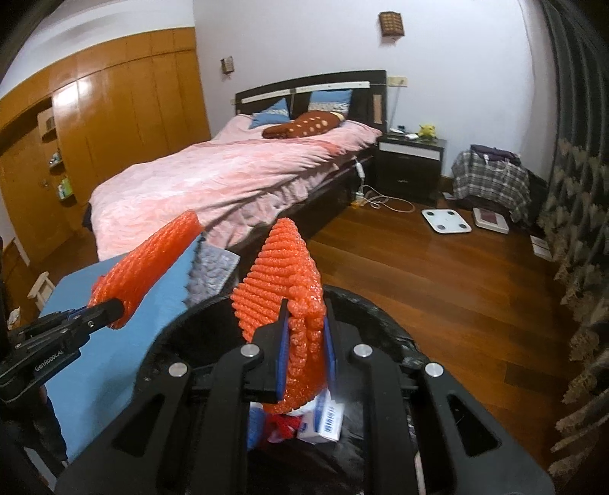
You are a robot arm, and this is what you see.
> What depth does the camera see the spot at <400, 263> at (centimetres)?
109.6cm.
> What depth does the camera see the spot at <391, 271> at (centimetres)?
105.8cm.
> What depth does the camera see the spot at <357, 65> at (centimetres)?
151.2cm.
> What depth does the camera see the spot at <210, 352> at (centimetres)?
30.7cm.
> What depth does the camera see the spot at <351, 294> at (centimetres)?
30.7cm.
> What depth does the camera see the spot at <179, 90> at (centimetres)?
243.1cm.
